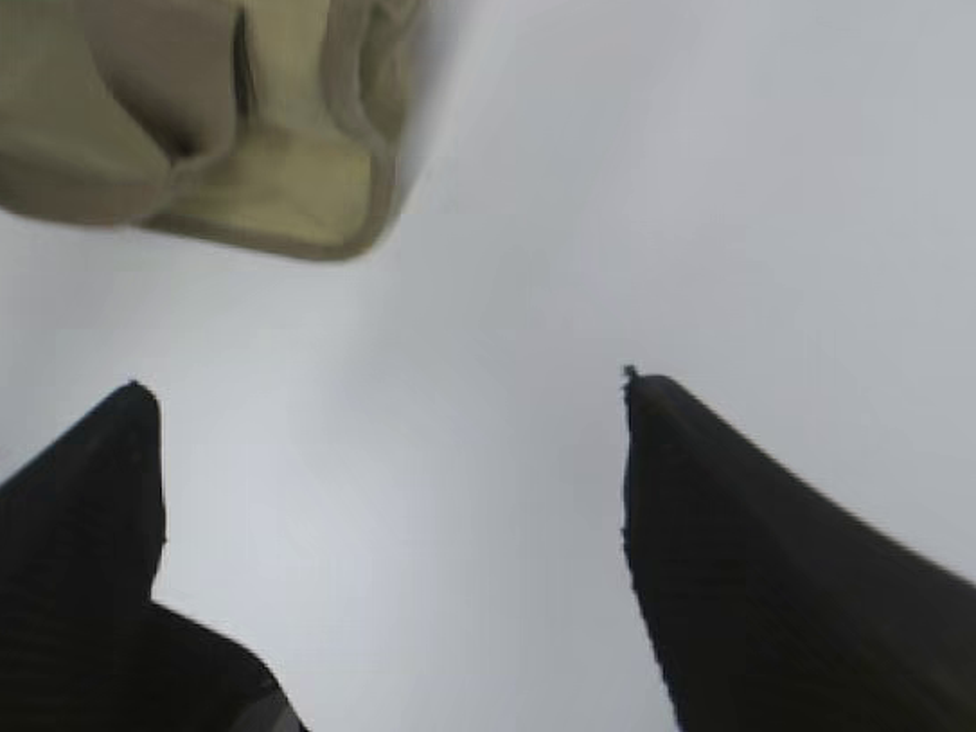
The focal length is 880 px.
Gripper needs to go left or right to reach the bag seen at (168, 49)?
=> left
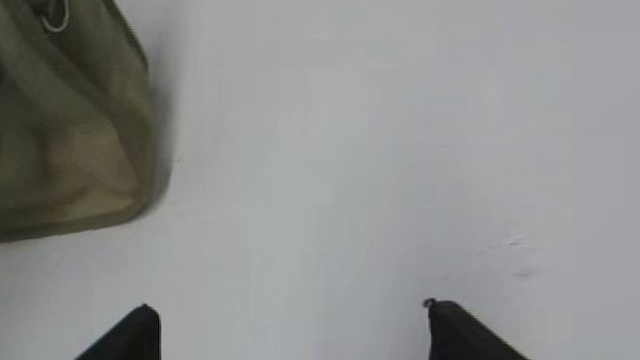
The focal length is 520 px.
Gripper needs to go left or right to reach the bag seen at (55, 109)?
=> left
